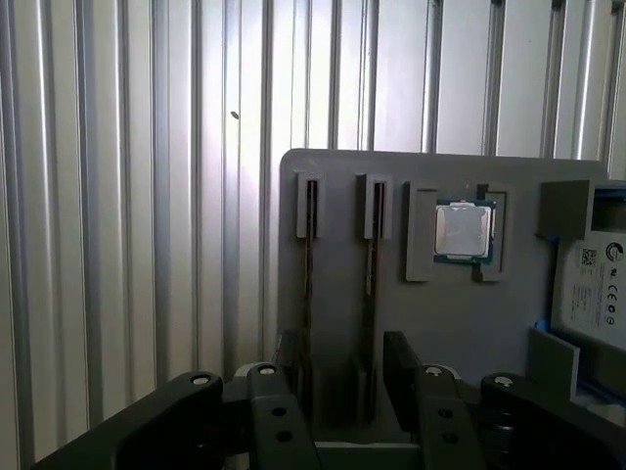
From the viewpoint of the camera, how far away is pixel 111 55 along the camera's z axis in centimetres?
21.3

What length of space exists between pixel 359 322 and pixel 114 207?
0.158 meters

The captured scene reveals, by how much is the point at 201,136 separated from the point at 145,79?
0.144 feet

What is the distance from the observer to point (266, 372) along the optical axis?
0.116m

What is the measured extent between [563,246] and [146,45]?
0.886 ft

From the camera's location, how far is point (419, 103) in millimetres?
232

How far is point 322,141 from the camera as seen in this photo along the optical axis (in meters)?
0.229

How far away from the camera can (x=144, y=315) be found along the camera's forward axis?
0.229 meters

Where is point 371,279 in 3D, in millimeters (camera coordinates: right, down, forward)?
(34, 23, 228)

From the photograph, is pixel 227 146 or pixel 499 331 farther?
pixel 499 331

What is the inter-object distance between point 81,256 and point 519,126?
0.276 m

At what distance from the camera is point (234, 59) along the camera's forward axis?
0.722ft

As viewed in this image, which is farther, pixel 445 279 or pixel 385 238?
pixel 445 279

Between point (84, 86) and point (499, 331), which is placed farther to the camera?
point (499, 331)

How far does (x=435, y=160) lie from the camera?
23.0 centimetres

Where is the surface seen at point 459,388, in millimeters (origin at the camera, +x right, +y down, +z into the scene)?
(43, 43, 112)

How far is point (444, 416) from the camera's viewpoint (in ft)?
0.290
